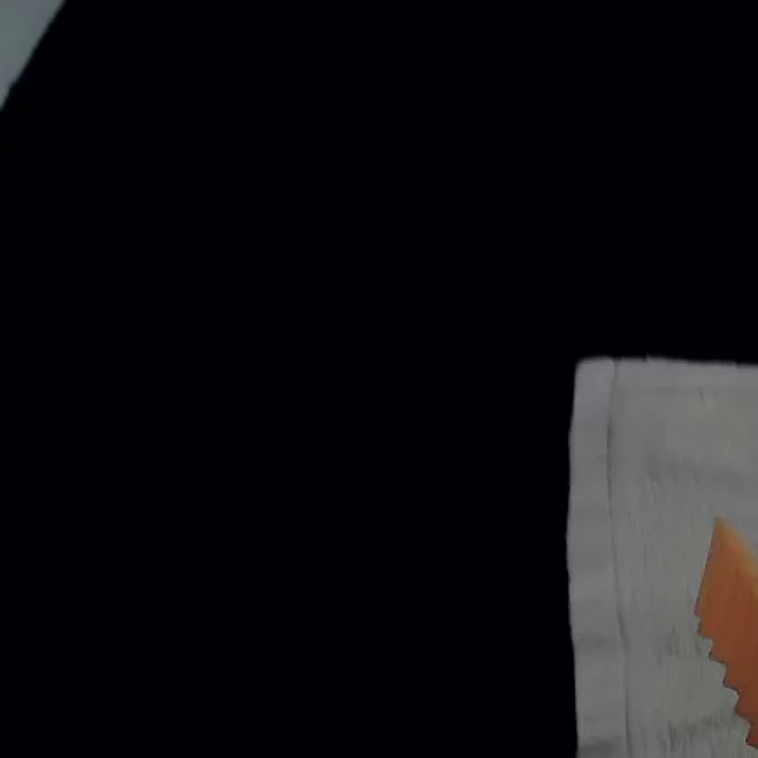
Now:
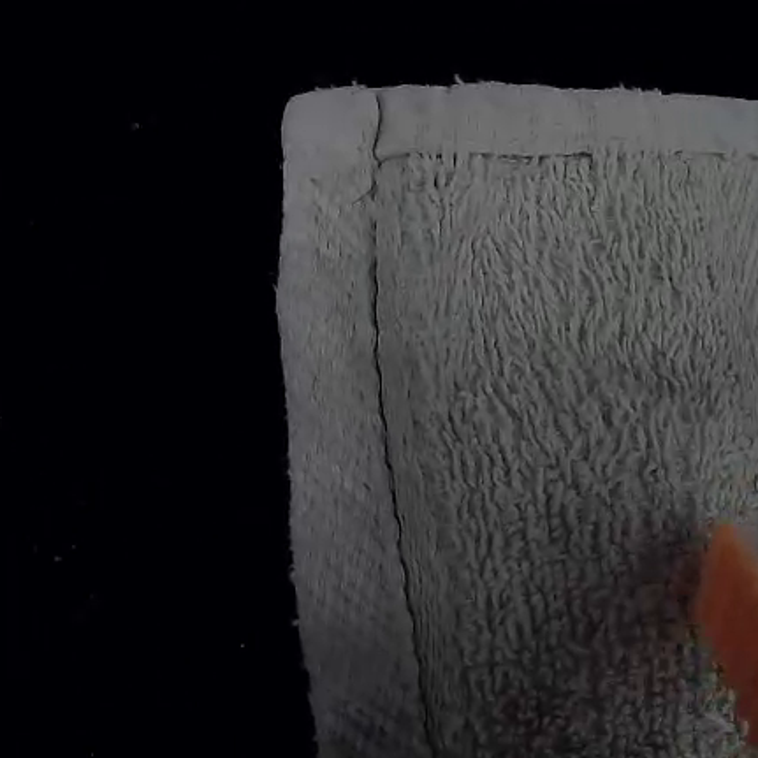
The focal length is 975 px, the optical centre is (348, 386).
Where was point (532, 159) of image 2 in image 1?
[680, 397]
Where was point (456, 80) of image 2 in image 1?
[647, 356]
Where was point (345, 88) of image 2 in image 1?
[600, 361]
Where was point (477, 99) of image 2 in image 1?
[658, 369]
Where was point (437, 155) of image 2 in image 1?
[638, 393]
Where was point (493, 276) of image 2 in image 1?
[659, 446]
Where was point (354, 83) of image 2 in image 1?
[604, 359]
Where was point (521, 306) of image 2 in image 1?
[671, 458]
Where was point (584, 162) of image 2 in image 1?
[704, 399]
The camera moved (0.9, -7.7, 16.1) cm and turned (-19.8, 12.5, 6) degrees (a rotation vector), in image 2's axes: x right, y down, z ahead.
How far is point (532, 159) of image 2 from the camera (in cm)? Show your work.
Match in image 1: (680, 397)
Lens distortion: too large to triangulate
Depth by eye ~ 14.2 cm
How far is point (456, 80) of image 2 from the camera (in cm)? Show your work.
Match in image 1: (647, 356)
Lens distortion: too large to triangulate
Depth by eye ~ 14.3 cm
